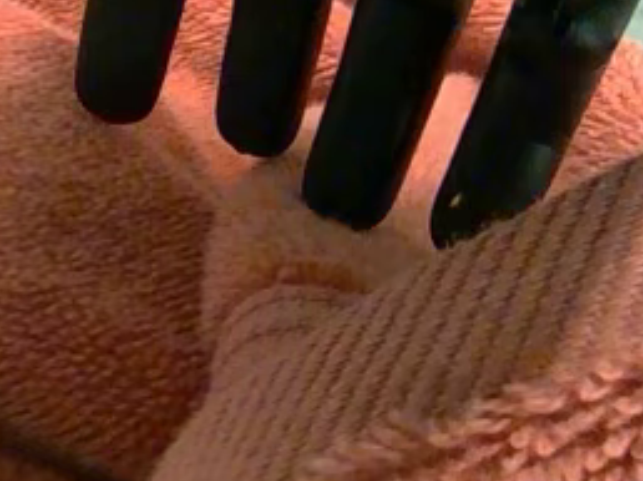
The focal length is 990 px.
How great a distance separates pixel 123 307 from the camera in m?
0.14

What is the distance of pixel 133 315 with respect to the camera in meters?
0.14

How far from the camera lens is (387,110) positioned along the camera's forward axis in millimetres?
144

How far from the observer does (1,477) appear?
0.11 m

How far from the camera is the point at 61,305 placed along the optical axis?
13.2 cm
